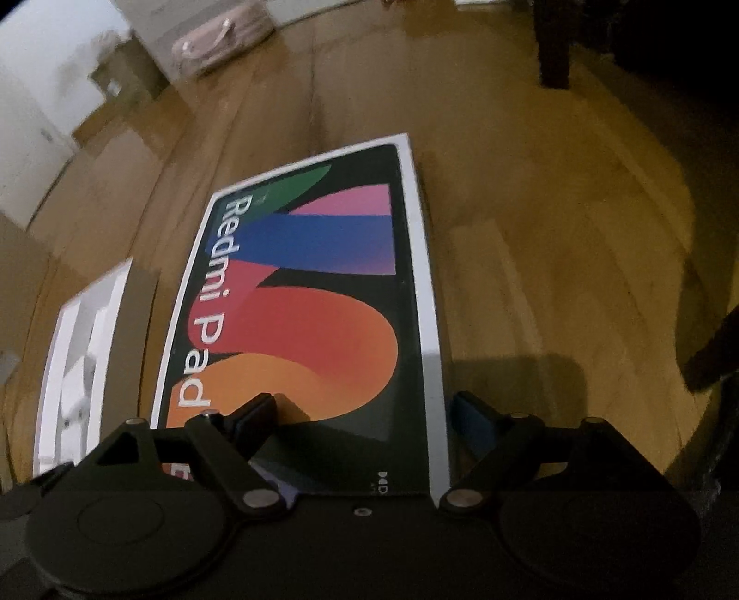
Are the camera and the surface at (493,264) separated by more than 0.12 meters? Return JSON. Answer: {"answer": true}
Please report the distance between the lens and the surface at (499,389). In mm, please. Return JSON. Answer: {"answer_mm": 169}
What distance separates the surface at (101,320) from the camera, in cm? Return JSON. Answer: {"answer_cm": 32.1}
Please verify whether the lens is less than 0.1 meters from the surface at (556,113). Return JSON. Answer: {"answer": false}
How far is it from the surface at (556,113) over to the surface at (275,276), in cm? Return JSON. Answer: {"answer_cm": 30.5}
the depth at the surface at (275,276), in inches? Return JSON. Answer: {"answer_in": 7.2}
